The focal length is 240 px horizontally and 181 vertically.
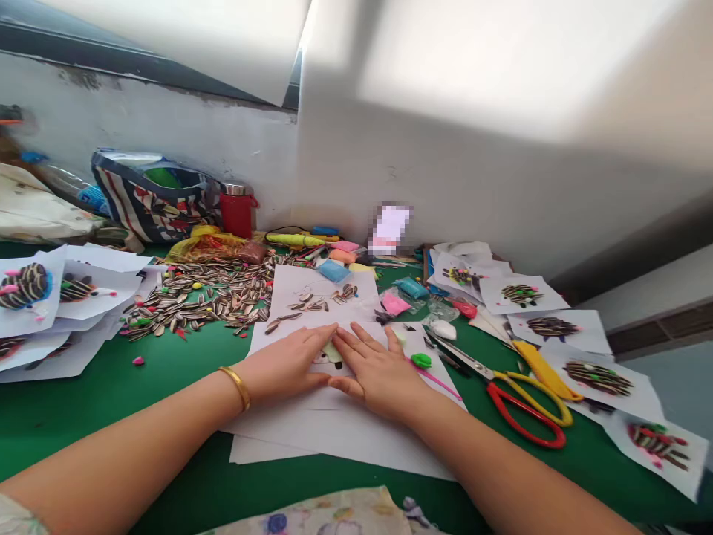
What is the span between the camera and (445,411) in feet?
0.895

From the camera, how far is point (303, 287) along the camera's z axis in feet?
1.465

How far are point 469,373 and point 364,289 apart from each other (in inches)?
9.93

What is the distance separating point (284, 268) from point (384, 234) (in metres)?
0.288

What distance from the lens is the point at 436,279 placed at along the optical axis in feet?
1.841

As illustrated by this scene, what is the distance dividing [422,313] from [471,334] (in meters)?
0.108

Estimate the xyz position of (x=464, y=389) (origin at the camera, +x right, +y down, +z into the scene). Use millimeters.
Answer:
(161, 246, 370)

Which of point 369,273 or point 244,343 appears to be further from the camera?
point 369,273

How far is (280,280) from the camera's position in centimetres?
43.5

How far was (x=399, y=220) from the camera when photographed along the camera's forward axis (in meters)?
0.585

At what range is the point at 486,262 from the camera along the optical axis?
62.6cm

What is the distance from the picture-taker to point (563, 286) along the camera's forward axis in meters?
0.924

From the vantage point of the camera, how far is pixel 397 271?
1.955 ft

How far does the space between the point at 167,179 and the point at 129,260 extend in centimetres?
20.3

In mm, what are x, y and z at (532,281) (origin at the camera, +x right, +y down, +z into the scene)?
(379, 42, 556)

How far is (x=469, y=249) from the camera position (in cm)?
62.6

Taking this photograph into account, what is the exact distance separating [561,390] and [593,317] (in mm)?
196

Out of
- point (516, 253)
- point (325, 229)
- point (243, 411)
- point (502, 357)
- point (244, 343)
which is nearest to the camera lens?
point (243, 411)

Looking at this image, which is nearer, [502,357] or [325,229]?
[502,357]

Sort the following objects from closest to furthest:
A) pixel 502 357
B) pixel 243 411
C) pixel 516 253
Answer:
pixel 243 411
pixel 502 357
pixel 516 253

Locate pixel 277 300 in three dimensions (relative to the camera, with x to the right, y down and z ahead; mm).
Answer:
(-143, 79, 408)

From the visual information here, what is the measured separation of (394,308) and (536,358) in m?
0.268
